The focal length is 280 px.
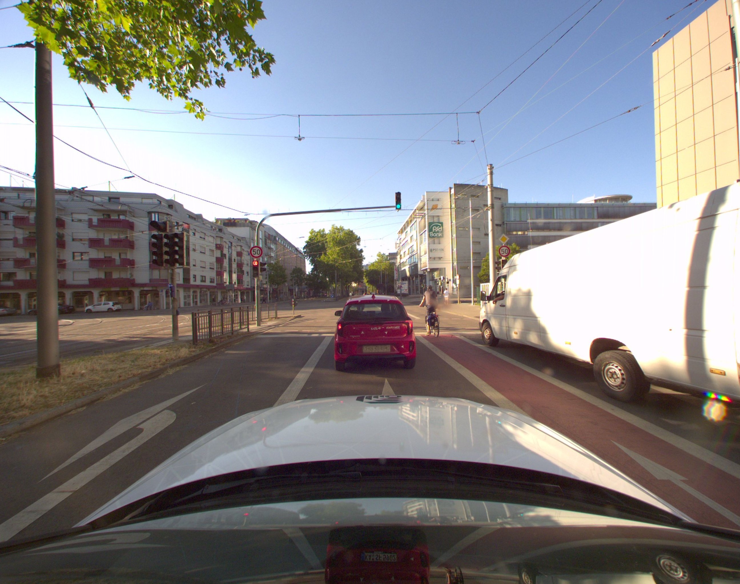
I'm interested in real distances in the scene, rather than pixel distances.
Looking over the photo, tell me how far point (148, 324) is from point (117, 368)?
15.0 meters

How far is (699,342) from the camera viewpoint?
2.91 meters

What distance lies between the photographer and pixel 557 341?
200 inches

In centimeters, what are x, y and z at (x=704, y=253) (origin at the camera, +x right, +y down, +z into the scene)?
(347, -38, 292)

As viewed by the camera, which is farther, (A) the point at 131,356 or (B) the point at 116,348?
(B) the point at 116,348

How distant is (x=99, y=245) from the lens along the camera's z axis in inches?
1515

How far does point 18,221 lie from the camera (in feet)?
120

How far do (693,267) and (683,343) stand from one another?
0.83m

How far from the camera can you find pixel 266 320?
57.0 feet

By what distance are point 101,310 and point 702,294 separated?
5395 cm

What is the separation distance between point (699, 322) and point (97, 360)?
1009cm

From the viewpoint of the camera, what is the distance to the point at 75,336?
41.3 ft

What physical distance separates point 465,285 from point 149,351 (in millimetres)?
60937

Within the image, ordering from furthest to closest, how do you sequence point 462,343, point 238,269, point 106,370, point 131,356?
point 238,269 → point 462,343 → point 131,356 → point 106,370

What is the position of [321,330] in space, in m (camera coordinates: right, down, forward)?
(-2.17, 1.62, 11.23)

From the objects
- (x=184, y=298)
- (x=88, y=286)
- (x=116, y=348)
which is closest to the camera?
(x=116, y=348)

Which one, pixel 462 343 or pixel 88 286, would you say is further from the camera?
pixel 88 286

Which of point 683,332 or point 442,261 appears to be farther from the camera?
point 442,261

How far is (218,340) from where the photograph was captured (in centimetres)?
844

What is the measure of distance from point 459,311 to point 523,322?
14019 mm

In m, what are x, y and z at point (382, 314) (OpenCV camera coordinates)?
(0.14, 0.47, 5.32)

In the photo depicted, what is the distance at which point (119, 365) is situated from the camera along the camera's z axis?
17.6 feet

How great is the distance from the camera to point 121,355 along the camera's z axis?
6595 mm
